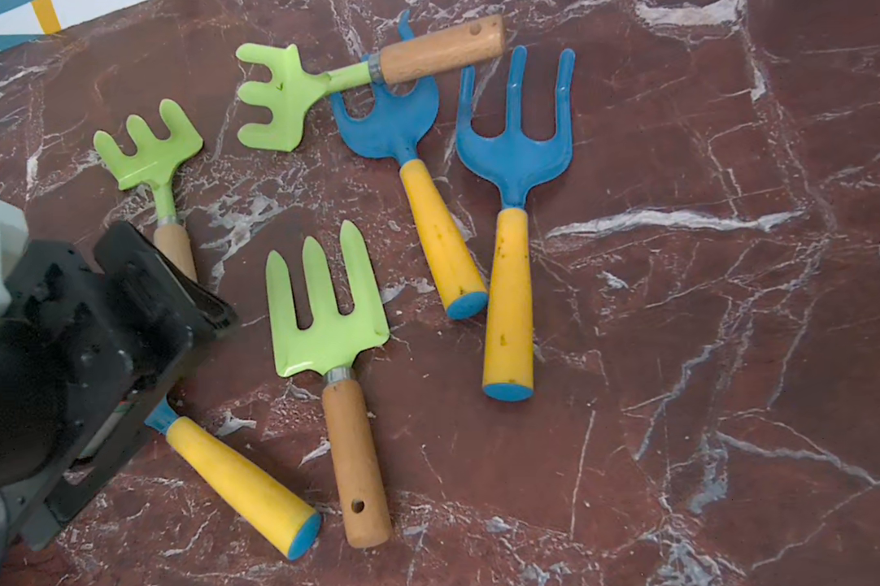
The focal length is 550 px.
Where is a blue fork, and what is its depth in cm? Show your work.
Pixel: (512, 161)
Edge pixels: (507, 401), (516, 47)
Size in pixels = √((516 - 507)² + (401 - 47)²) = 354 px
Physical size ≈ 21.5 cm
Distance from the camera = focal length · physical size / size in pixels = 550 · 21.5 / 354 = 33.4 cm
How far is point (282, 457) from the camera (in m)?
0.318
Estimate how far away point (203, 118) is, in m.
0.440
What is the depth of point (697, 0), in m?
0.368
